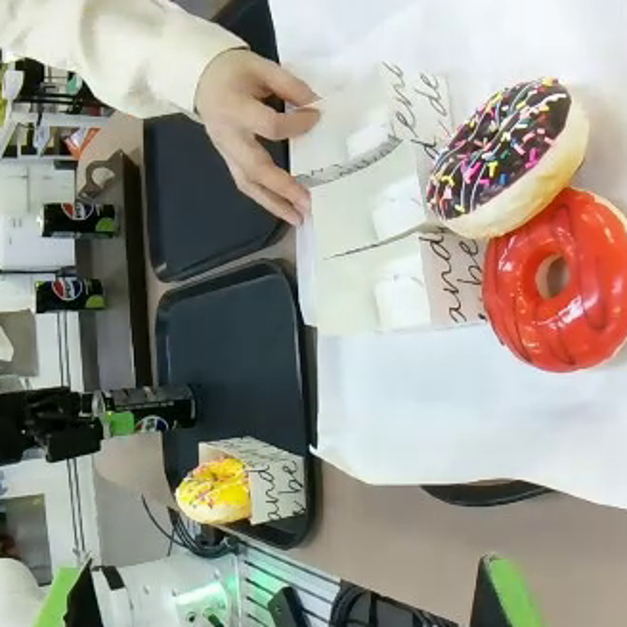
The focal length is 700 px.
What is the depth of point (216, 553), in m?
1.119
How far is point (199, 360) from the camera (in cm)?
72.7
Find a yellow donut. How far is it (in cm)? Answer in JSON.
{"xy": [213, 496], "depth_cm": 58.8}
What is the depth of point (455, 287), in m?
0.343
